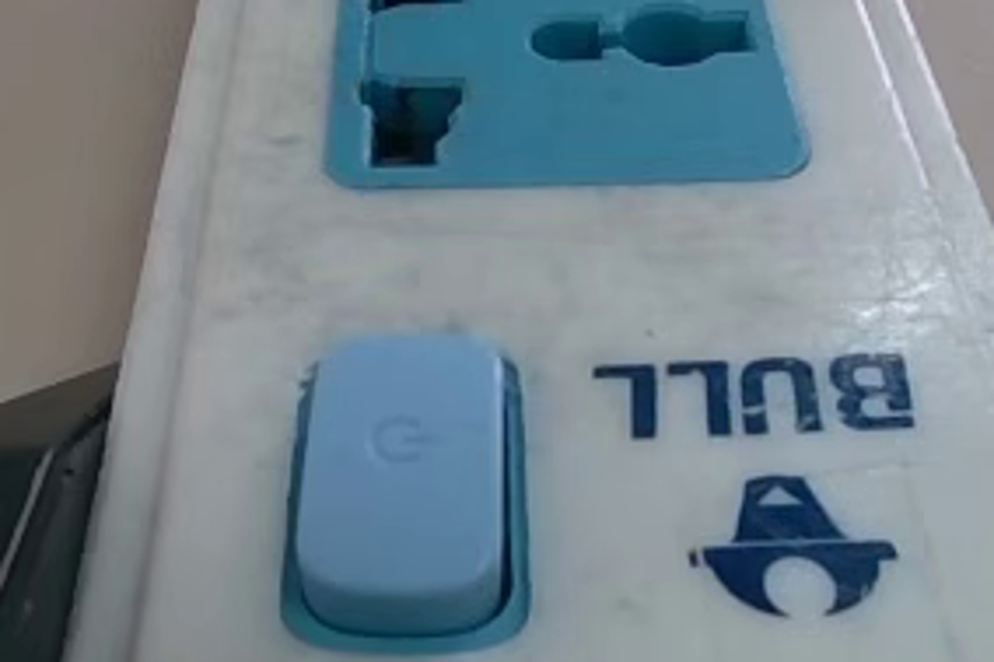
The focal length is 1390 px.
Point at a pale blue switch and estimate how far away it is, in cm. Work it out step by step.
Pixel: (400, 467)
Opposite edges: (299, 485), (505, 485)
Size in the image = 505 - 299 = 206 px
Actual size ≈ 1.1 cm
Distance from the camera = focal length × actual size / size in the image = 1390 × 1.1 / 206 = 7.4 cm
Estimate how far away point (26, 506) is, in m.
0.074
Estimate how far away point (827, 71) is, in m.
0.099
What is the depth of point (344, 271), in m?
0.087
